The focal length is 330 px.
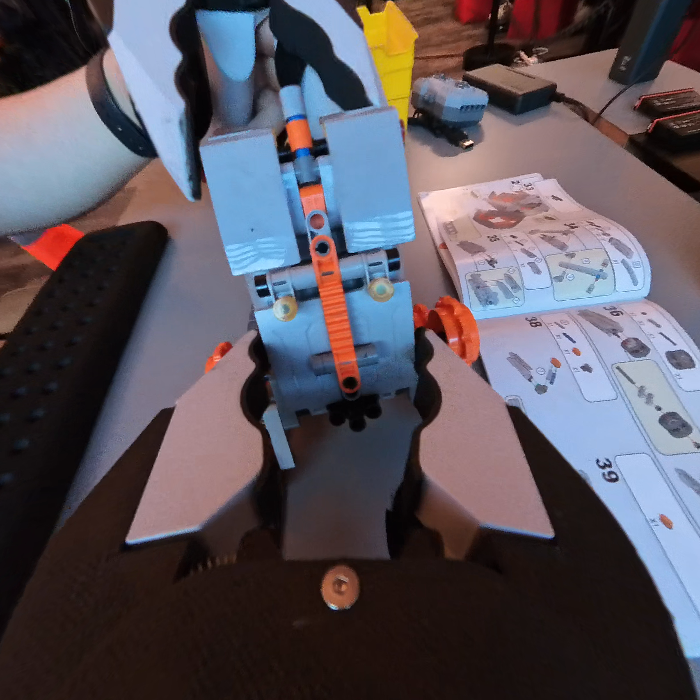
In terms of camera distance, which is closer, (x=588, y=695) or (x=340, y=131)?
(x=588, y=695)

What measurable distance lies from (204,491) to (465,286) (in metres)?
0.224

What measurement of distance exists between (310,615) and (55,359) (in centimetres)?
29.6

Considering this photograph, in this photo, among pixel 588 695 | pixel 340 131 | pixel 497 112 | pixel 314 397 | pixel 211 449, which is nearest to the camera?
pixel 588 695

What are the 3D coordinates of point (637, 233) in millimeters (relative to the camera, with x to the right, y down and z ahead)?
(237, -95, 277)

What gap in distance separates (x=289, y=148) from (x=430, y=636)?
0.134m

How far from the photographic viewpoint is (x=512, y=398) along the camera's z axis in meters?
0.199

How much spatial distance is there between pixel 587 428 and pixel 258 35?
27.2 centimetres

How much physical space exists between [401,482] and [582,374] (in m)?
0.128

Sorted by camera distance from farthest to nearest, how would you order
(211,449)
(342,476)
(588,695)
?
(342,476) → (211,449) → (588,695)

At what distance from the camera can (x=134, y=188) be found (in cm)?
45.9

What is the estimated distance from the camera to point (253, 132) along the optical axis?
0.108 m

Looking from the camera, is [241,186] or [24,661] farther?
[241,186]

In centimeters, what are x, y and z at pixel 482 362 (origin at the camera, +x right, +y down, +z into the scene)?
(8.9, 1.0, 22.3)

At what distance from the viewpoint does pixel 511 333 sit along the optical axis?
8.91 inches

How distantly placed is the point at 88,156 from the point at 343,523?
1.023 ft

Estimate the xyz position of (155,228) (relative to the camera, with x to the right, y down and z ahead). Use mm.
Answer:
(-208, -128, 354)

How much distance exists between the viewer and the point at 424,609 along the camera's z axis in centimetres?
4.7

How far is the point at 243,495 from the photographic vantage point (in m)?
0.067

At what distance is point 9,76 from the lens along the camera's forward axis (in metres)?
2.054

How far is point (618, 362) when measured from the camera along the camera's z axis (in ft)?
0.666

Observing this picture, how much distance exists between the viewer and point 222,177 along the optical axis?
106mm
